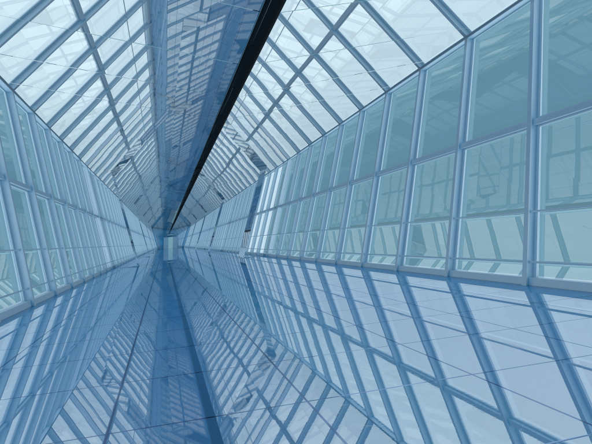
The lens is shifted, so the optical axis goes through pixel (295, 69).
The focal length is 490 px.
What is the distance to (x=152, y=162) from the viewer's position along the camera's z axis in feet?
62.4

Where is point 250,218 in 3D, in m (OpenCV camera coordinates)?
(-2.30, 7.57, 24.80)

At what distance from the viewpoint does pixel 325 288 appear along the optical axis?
785cm

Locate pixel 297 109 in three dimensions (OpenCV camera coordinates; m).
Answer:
(0.04, 1.05, 12.79)

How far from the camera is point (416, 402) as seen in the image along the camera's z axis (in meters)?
2.49

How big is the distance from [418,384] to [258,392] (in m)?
0.92

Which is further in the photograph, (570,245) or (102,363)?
(570,245)

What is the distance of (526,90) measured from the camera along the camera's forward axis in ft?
154

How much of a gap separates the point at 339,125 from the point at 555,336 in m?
13.8

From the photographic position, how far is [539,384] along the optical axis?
8.61 ft

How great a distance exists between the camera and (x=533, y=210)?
22.7 ft

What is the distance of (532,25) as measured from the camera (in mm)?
8037

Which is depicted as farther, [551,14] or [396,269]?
[551,14]

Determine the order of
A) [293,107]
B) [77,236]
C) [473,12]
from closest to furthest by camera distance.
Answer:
1. [473,12]
2. [293,107]
3. [77,236]

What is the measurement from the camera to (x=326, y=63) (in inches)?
362

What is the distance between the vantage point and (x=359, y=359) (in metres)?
3.41

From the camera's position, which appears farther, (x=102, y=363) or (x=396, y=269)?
(x=396, y=269)

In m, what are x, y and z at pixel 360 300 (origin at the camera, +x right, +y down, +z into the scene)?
(0.82, 2.94, 6.22)

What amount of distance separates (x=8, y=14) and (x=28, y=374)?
5.28 m

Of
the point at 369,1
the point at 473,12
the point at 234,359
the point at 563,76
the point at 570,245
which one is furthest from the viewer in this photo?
the point at 563,76

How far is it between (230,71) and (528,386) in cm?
645

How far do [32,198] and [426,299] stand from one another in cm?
881

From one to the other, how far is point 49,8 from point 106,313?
4319 mm
